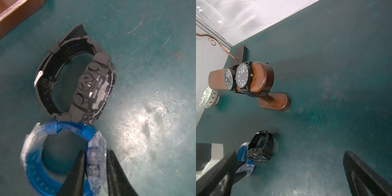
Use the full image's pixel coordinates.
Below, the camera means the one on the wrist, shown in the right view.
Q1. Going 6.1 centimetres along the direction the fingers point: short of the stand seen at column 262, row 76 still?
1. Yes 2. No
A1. 1

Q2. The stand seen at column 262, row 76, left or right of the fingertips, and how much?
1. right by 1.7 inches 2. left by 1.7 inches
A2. 2

